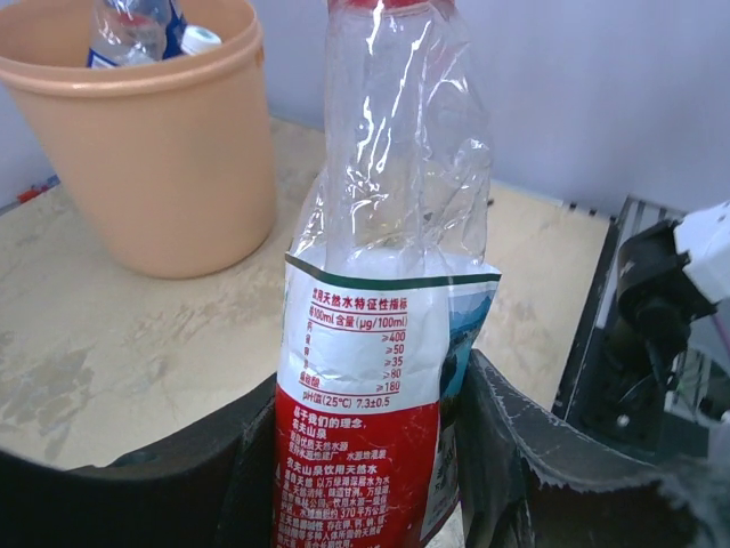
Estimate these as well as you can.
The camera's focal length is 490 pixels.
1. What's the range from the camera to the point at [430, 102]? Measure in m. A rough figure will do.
The camera is 0.10 metres from the point at [430, 102].
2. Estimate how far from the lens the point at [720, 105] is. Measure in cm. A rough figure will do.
I'd estimate 54 centimetres.
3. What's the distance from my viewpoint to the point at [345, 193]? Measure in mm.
It's roughly 98 millimetres from the lens.
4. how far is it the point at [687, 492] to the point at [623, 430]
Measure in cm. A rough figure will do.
They're about 46 centimetres apart.
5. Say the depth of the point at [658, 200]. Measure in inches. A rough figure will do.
The point at [658, 200] sits about 26 inches away.
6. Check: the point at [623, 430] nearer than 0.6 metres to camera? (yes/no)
Yes.
